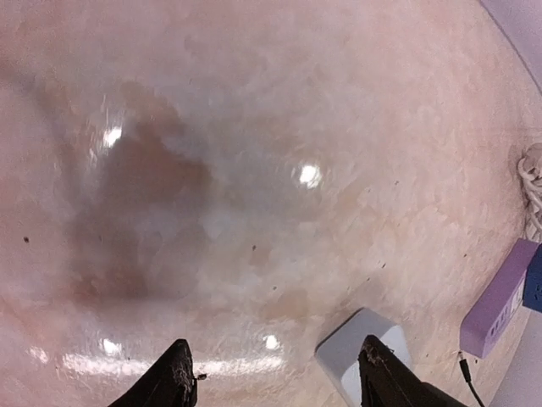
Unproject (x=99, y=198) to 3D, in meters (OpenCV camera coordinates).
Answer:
(-0.062, -0.002, 0.096)

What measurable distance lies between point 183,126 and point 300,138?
50 mm

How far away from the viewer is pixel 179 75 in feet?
0.334

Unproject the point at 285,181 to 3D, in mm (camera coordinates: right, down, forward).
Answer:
(6, -10, 127)

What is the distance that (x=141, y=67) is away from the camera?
9.5 cm

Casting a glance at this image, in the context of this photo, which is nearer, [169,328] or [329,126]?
[169,328]

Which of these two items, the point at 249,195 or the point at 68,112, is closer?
the point at 68,112

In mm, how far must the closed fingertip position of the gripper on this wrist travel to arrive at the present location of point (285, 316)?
43

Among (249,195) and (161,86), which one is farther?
(249,195)

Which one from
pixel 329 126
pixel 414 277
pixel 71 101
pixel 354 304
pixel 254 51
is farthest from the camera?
pixel 414 277

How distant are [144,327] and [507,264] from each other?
345 millimetres

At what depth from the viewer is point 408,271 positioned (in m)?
0.175

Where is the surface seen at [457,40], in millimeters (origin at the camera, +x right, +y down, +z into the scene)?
(143, -126, 176)

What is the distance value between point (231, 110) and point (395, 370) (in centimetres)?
10.6

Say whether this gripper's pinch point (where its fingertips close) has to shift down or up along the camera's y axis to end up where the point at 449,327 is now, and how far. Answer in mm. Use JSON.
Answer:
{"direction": "down", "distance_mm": 59}

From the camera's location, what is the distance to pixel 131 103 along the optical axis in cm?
9.6

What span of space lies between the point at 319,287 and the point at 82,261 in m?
0.108

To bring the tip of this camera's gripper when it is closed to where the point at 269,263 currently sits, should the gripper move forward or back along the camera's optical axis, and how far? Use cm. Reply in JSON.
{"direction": "forward", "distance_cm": 3.5}

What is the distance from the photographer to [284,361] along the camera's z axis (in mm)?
141

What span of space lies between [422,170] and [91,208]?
174 mm

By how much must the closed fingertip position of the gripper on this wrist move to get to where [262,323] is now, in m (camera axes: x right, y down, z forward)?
(-0.005, 0.005, 0.038)

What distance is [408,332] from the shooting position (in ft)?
0.616

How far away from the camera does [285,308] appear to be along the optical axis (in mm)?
136

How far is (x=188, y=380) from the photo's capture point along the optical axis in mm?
88

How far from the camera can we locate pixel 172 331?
11.4cm

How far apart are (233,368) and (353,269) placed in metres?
0.080

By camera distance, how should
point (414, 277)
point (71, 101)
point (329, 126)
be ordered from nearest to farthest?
point (71, 101) < point (329, 126) < point (414, 277)
